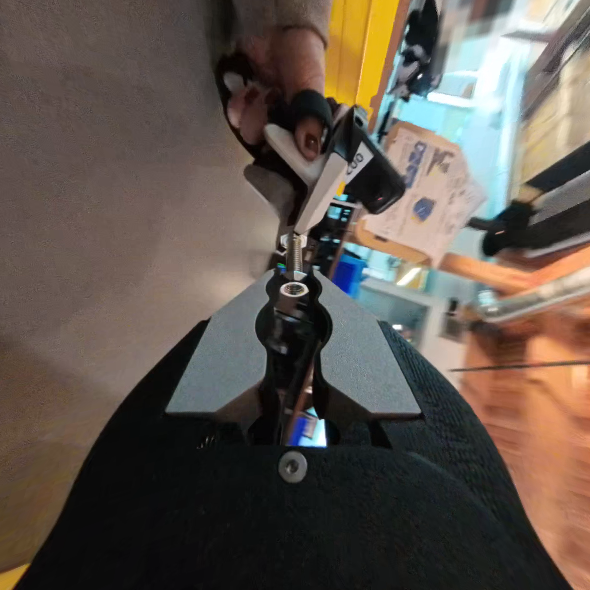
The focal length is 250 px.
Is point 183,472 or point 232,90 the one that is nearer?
point 183,472

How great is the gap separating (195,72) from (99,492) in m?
0.252

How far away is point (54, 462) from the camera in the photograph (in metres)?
0.184

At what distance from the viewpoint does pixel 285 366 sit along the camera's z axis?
1795 millimetres

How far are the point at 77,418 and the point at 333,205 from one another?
2623 mm

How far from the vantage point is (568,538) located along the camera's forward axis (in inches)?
84.87

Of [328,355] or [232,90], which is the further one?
[232,90]

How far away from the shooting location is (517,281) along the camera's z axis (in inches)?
111.07

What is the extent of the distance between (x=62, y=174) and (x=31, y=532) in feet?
0.850

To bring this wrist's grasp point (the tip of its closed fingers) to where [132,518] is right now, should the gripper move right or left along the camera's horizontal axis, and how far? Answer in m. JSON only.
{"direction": "left", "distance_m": 0.028}

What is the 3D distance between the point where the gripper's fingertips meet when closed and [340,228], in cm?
211.2

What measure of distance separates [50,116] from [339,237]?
2119 mm

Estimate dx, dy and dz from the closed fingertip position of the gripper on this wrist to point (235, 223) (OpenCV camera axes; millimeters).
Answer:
(-79, -82, 176)

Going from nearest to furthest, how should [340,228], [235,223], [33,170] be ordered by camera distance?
[33,170]
[235,223]
[340,228]

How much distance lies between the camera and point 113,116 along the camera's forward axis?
14.3 cm

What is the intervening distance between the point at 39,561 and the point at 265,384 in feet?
0.163

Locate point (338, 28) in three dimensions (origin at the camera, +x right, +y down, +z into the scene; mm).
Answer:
(43, -264, 244)

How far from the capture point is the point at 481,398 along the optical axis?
3.597 m

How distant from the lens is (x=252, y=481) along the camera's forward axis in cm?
4.8

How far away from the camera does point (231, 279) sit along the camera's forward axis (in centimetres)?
38.3

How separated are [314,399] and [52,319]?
165 mm

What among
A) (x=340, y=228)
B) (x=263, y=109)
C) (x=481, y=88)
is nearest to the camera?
(x=263, y=109)

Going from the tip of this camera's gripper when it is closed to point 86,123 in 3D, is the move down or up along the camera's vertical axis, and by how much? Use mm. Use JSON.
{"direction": "up", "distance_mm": 78}

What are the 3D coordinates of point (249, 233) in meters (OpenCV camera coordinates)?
(-0.070, -0.097, 0.387)

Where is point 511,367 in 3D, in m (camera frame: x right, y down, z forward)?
(2.295, 0.772, 2.628)

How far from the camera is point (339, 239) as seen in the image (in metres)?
2.132

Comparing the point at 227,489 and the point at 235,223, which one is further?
the point at 235,223
